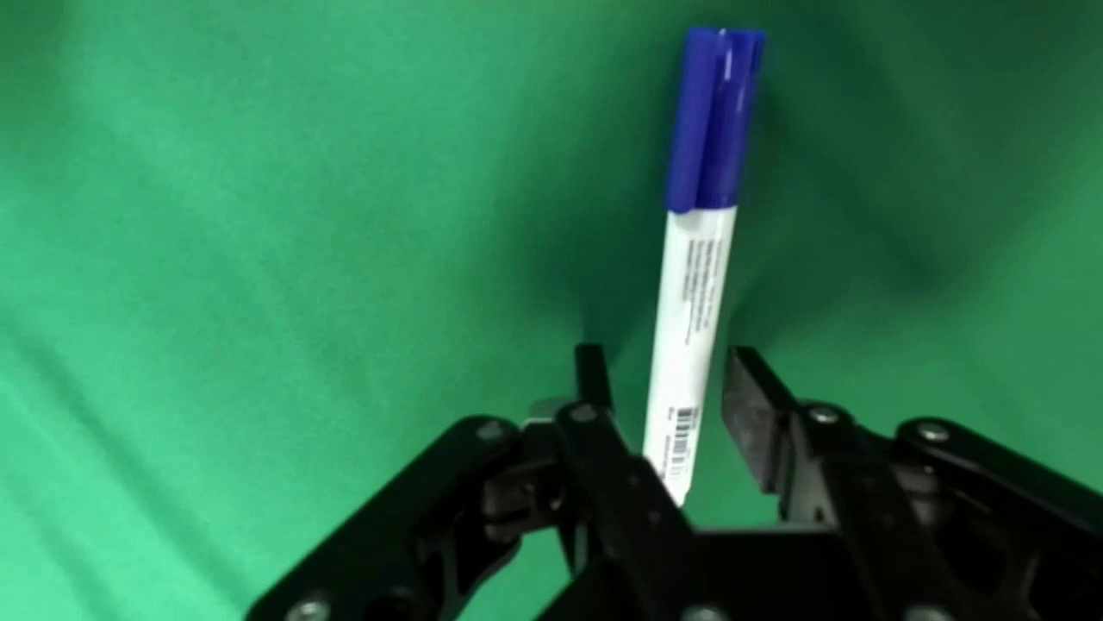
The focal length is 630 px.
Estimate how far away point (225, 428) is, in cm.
19.0
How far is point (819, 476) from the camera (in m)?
0.10
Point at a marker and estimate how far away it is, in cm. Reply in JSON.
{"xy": [721, 59], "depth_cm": 13.0}
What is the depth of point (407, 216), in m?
0.16
